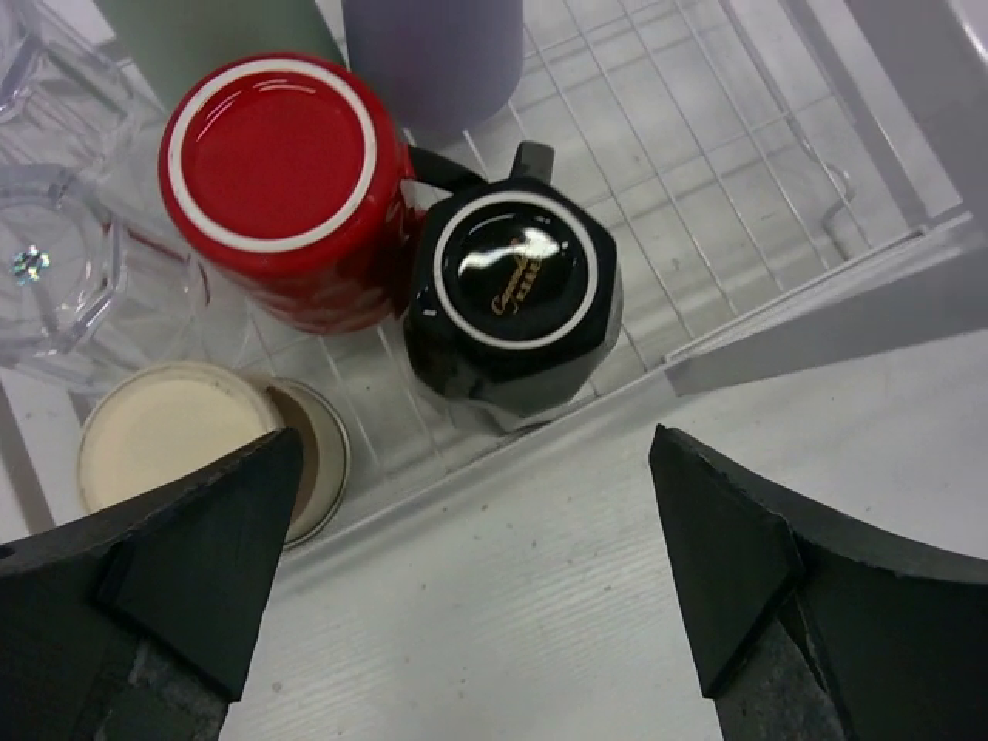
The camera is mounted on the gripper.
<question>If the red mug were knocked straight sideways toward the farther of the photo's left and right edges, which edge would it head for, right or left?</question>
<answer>Right</answer>
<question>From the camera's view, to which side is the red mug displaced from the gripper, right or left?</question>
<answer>Left</answer>
